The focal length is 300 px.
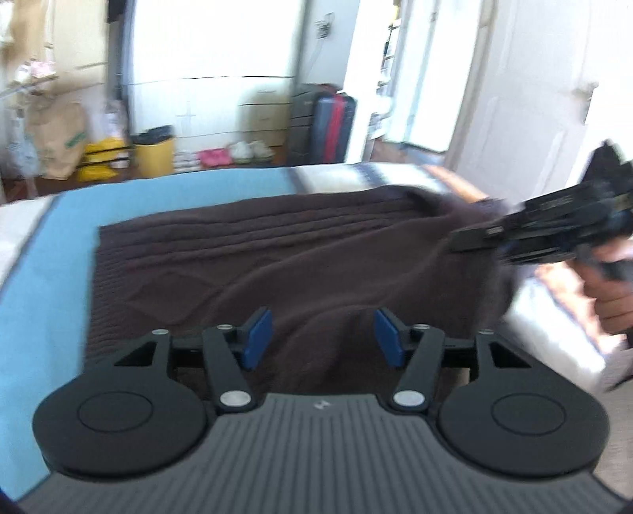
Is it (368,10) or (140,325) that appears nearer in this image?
(140,325)

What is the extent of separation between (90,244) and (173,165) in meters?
1.263

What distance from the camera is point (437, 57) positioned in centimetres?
215.9

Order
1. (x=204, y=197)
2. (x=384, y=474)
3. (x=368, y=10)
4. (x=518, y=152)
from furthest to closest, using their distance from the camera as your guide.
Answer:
(x=518, y=152)
(x=368, y=10)
(x=204, y=197)
(x=384, y=474)

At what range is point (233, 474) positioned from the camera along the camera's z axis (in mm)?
42

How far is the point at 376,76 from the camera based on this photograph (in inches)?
51.97

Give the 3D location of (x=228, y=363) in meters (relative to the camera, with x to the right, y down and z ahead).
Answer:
(-0.026, 0.031, 0.077)

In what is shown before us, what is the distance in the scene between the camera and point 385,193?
46.2 cm

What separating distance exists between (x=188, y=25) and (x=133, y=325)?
5.566 feet

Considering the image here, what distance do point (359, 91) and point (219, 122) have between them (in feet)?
2.949

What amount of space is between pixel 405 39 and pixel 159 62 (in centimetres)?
208.1

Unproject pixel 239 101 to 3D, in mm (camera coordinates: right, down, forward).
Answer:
(-505, -968, 1645)

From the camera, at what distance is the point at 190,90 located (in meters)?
1.426

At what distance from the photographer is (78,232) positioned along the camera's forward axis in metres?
0.343

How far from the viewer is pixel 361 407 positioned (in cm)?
6.1

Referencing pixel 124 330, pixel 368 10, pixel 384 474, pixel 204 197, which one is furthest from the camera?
pixel 368 10

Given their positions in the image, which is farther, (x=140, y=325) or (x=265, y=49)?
(x=265, y=49)

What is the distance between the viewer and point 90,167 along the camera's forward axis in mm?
1213

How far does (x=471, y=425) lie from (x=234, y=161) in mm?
1834

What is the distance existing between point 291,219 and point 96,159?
154.6 cm

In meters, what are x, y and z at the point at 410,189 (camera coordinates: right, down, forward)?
(0.154, -0.110, 0.478)

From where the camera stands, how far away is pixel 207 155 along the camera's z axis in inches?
65.56

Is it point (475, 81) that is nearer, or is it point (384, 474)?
point (384, 474)
